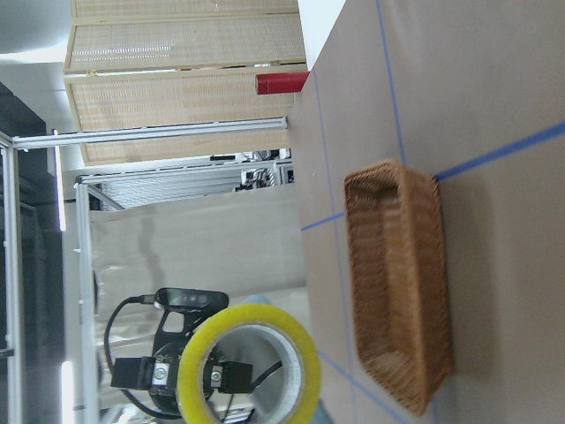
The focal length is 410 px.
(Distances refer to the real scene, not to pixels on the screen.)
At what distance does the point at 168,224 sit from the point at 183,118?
464 millimetres

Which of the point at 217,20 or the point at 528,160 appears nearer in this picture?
the point at 528,160

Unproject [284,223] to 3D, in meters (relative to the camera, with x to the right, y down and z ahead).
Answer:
(0.008, 0.055, 1.685)

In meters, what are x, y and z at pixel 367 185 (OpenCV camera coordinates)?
(0.131, -0.038, 0.628)

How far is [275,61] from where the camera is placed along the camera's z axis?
1.835 metres

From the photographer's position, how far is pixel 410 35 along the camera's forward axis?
58.5 cm

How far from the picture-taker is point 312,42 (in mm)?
1018

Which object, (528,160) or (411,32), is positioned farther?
(411,32)

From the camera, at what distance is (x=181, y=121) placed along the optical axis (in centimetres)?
175.4

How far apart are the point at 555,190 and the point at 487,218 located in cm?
9.1

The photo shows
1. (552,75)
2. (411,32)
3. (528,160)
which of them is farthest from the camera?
(411,32)

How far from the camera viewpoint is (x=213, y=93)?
1.715m

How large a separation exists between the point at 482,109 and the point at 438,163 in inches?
3.78

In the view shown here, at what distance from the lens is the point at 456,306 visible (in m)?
0.499

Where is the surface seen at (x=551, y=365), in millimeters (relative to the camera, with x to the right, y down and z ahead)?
(243, 140, 366)

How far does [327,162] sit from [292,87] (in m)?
0.263

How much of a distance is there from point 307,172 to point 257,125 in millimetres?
568

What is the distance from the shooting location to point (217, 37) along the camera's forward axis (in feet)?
5.966

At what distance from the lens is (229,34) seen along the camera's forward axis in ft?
6.011

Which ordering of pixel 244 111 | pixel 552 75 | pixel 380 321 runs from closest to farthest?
pixel 552 75 → pixel 380 321 → pixel 244 111

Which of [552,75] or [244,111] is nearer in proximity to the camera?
[552,75]

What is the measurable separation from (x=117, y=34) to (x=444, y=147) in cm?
169.2

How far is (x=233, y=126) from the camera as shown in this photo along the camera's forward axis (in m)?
1.538
